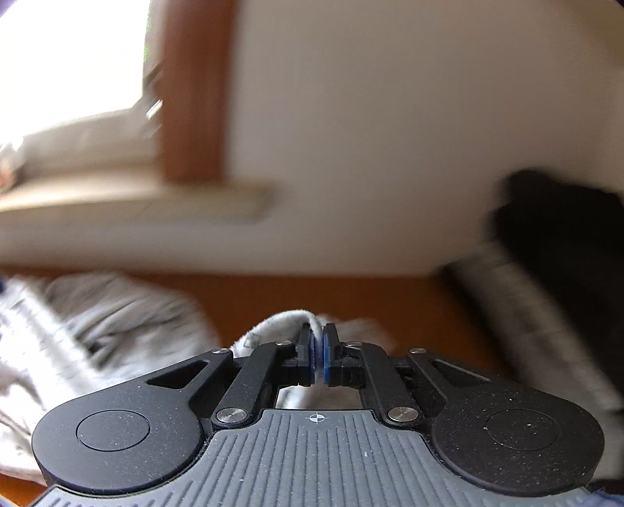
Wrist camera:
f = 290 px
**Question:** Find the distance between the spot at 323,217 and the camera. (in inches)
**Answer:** It's 11.8 in away.

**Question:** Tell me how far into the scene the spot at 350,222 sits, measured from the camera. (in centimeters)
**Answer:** About 30.6 cm from the camera.

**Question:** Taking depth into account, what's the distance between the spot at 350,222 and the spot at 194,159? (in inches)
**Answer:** Somewhere around 6.7 in.

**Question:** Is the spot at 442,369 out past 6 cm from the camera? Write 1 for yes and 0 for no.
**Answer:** 1

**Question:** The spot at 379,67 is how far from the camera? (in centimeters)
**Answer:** It's roughly 21.9 cm from the lens.

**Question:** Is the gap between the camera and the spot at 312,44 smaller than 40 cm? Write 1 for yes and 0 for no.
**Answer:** 1

